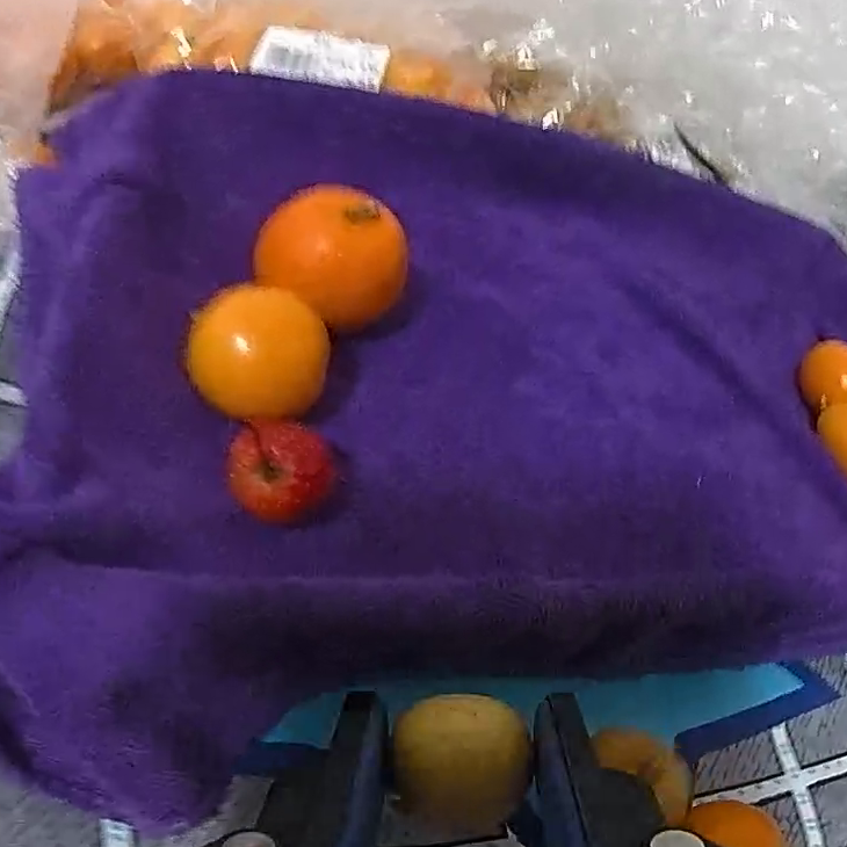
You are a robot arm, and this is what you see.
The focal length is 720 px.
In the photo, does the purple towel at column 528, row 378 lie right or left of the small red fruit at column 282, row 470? right
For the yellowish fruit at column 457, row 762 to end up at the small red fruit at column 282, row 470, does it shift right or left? left
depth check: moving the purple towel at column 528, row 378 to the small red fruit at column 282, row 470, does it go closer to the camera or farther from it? closer
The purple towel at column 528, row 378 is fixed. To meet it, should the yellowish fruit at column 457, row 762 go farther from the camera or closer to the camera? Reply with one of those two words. farther
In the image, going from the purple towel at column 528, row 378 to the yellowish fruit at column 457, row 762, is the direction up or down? down
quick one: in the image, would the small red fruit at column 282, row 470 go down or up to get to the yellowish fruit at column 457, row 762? down
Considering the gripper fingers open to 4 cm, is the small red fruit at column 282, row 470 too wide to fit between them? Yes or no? no
